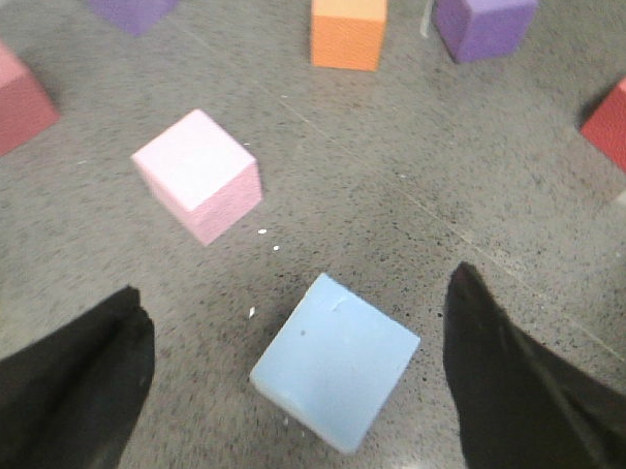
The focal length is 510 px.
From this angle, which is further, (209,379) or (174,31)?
(174,31)

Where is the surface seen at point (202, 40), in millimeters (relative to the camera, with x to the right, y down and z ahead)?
(-104, -183, 473)

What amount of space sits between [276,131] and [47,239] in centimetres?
19.9

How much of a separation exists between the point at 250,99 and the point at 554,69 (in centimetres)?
28.0

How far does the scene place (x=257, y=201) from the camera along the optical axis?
1.317 feet

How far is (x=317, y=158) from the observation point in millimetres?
422

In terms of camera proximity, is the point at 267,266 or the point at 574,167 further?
the point at 574,167

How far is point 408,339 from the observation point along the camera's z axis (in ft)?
0.898

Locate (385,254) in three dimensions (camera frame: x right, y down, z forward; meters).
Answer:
(0.056, 0.015, 0.388)

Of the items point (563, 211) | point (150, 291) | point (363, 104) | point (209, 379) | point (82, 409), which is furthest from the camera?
point (363, 104)

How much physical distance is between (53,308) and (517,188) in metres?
0.367

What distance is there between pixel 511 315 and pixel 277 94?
0.872 ft

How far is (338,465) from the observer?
0.329 meters

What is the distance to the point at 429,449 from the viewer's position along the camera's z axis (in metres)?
0.334

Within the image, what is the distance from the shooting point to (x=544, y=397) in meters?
0.078

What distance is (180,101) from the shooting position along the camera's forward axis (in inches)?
17.44

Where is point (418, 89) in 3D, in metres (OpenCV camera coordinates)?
(0.095, -0.131, 0.454)

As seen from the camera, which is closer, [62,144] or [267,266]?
[267,266]

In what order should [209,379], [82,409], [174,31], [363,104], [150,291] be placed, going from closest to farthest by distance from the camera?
[82,409]
[209,379]
[150,291]
[363,104]
[174,31]

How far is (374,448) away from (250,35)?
0.370 meters

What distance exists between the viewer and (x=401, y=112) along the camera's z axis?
1.456ft

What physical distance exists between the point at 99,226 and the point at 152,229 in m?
0.041

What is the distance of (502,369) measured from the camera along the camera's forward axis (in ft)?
0.294
